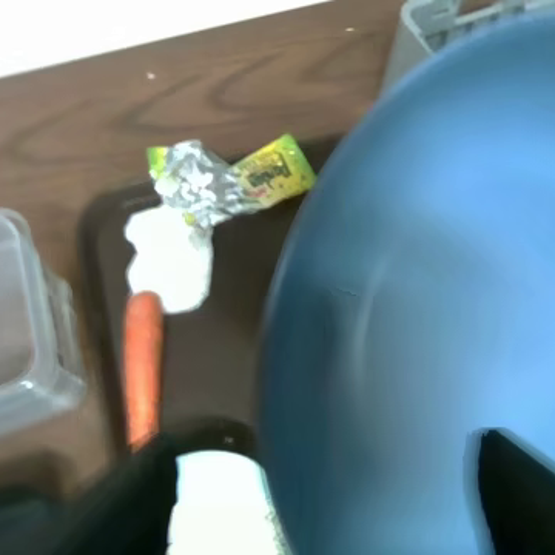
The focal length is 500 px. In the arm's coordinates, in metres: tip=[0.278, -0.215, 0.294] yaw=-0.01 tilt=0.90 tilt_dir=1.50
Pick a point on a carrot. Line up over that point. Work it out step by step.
Carrot: at (144, 309)
Spot straight below the gripper: (291, 500)
Error right in the image ≈ -0.121 m
Error up in the image ≈ 0.135 m
Image right, in the arm's axes = (cos(yaw), sin(yaw)) = (cos(-0.01), sin(-0.01)) = (1.000, -0.010)
Image up, in the arm's axes = (-sin(yaw), cos(yaw)) = (0.010, 1.000)
Move = error right * image right + error up * image up = -0.121 * (1.000, -0.010) + 0.135 * (0.010, 1.000) = (-0.120, 0.136) m
Goal = tip + move = (0.278, -0.215) + (-0.120, 0.136) = (0.158, -0.079) m
Distance to move = sqrt((-0.120)^2 + 0.136^2) = 0.181 m
Lined up before the move (within 0.02 m)? 0.181 >= 0.02, so no
